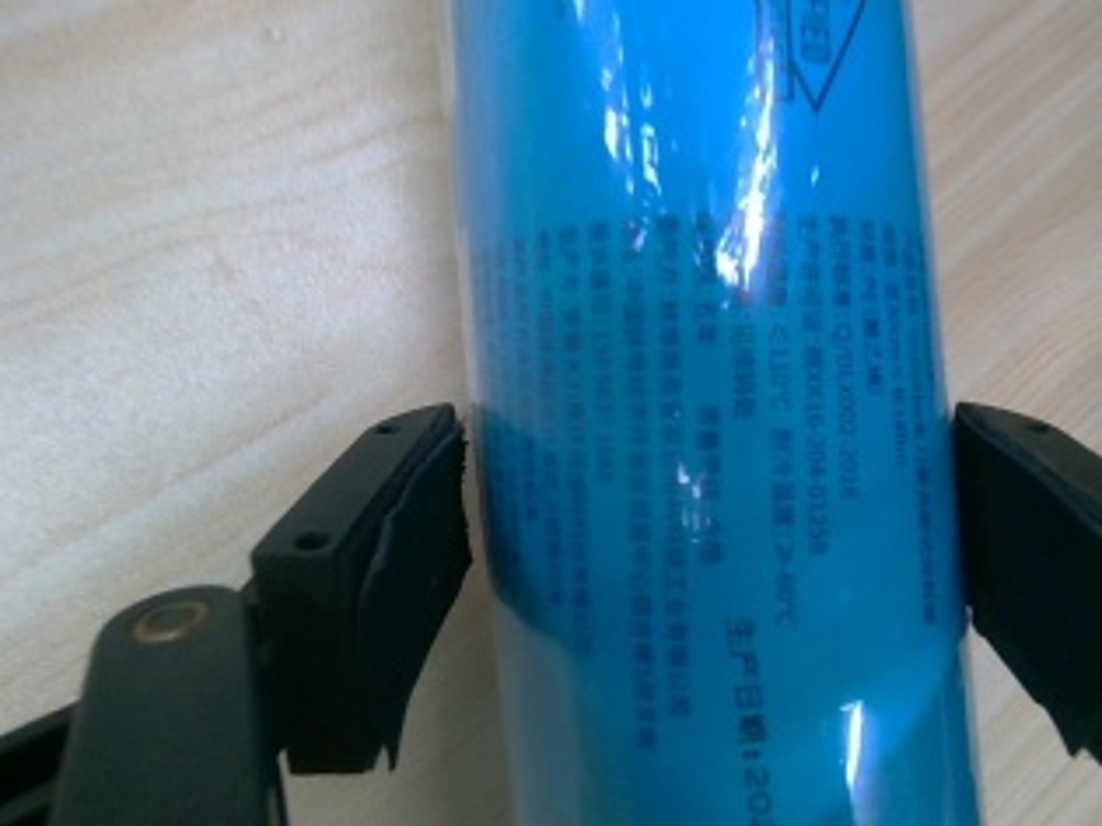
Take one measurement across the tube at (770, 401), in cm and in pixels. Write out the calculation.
Physical span ≈ 4.6 cm
Edges: (477, 421), (941, 390)
Apparent span = sqrt((941 - 477)^2 + (421 - 390)^2) = 465 px
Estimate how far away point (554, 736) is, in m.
0.072
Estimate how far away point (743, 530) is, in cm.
6.5
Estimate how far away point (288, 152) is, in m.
0.110
